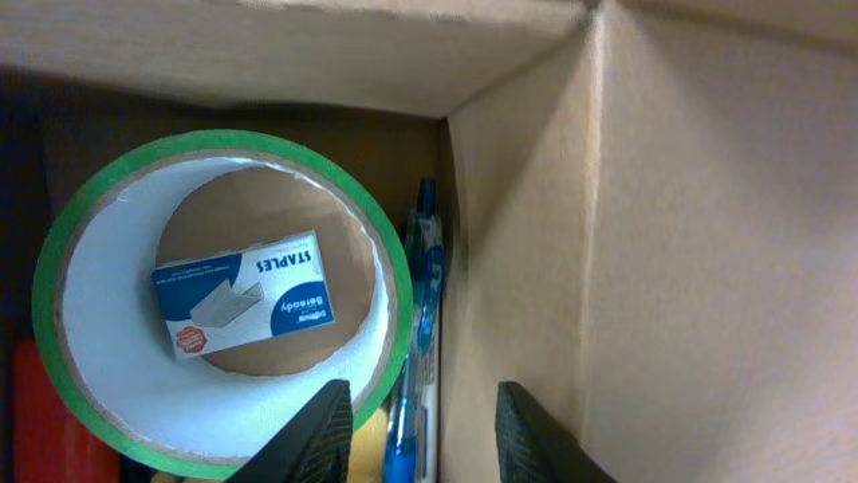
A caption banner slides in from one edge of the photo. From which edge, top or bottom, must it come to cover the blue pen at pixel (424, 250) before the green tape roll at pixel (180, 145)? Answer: bottom
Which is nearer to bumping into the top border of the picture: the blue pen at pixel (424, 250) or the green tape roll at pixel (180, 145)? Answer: the green tape roll
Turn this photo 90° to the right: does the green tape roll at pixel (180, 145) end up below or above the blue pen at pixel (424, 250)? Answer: above
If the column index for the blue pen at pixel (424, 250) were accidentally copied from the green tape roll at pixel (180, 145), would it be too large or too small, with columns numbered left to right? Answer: too small
